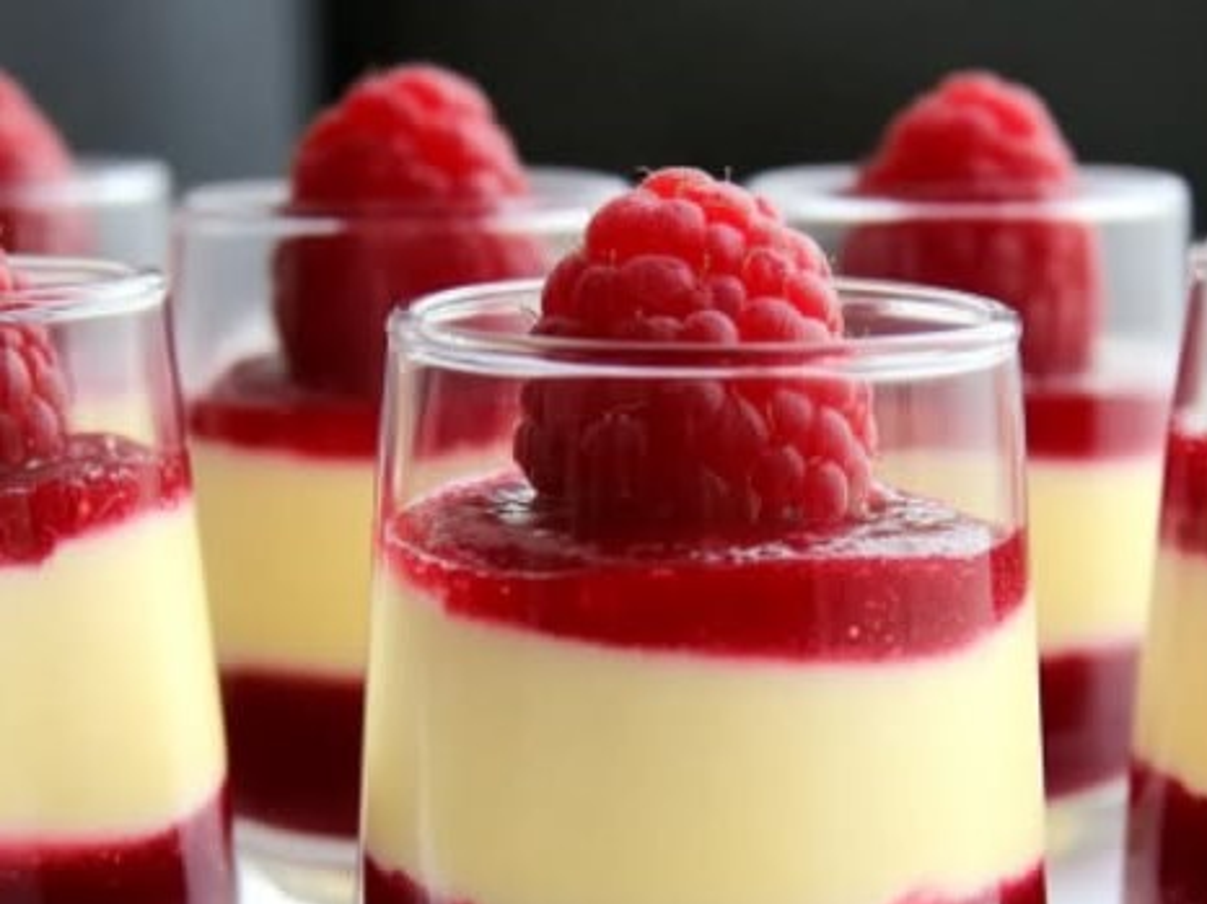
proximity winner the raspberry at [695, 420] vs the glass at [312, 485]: raspberry
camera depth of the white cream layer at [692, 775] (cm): 26.0
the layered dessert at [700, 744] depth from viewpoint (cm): 26.0
